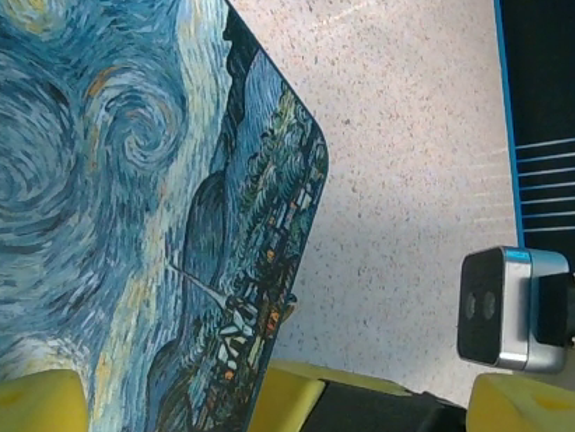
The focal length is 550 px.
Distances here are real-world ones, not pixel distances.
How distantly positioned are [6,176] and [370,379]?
0.148 meters

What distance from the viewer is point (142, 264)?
120 millimetres

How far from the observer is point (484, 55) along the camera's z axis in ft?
2.067

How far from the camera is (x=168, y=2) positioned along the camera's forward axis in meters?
0.131

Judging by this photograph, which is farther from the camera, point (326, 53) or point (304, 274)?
point (326, 53)

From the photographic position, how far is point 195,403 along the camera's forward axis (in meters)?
0.129

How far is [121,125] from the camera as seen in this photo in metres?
0.117

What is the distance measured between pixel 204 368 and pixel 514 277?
0.352 feet

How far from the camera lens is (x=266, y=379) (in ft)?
0.567

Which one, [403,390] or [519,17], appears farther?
[519,17]

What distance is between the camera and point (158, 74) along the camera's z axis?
127 mm

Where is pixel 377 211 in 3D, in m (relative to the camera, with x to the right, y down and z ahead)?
(0.061, -0.003, 0.376)

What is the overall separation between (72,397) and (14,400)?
0.47 inches

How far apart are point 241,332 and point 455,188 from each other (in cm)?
40.3

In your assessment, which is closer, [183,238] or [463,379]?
[183,238]

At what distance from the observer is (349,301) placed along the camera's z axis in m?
0.336

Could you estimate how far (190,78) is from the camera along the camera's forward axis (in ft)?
0.444

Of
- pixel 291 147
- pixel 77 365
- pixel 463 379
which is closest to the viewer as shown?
pixel 77 365

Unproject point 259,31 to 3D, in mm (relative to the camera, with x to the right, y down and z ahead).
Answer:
(-15, -98, 287)

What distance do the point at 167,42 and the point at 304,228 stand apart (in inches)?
2.73

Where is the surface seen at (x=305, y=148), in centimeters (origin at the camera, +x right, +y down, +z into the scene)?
(0.6, -2.1, 17.3)

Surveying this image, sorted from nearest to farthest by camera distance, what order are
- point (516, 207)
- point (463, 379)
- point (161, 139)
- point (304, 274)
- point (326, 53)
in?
point (161, 139) → point (304, 274) → point (326, 53) → point (463, 379) → point (516, 207)

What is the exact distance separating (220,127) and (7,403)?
0.283 ft
